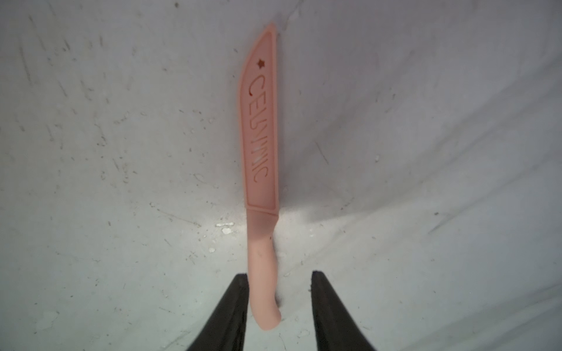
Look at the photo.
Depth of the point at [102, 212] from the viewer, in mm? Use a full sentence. The range from the camera to the point at [102, 212] is 125 millimetres.
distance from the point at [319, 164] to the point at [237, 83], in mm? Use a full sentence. The actual distance between the point at [319, 164] and the point at [237, 83] is close to 58 millimetres.
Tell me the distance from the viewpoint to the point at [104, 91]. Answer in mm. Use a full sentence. Seen from the camera, the point at [104, 91] lies at a depth of 102 millimetres.
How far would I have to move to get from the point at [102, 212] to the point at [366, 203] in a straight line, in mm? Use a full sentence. The Euclidean distance from the point at [102, 212] to the point at [366, 203] measures 164 millimetres.
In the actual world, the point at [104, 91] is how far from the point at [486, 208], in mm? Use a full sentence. In the real scene, the point at [104, 91] and the point at [486, 208] are separated by 219 millimetres, point to point.
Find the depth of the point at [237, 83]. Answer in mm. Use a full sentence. The range from the camera to the point at [237, 83] is 98 millimetres.
